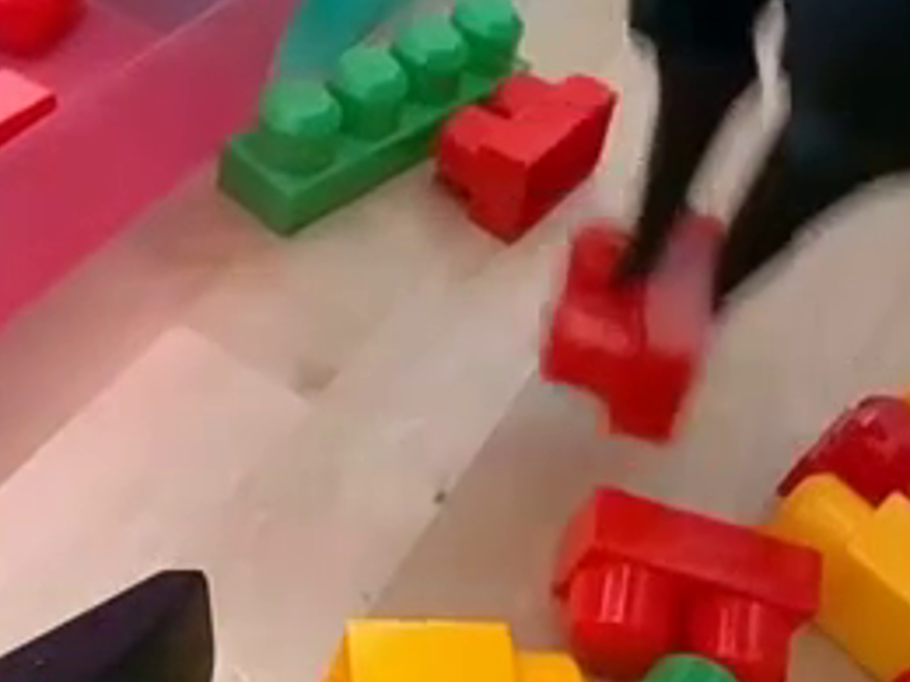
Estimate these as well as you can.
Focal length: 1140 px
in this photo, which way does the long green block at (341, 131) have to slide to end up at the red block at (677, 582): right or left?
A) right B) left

A) right

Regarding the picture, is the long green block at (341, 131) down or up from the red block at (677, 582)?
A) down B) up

B) up

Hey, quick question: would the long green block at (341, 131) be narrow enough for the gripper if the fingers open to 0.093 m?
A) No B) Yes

B) Yes

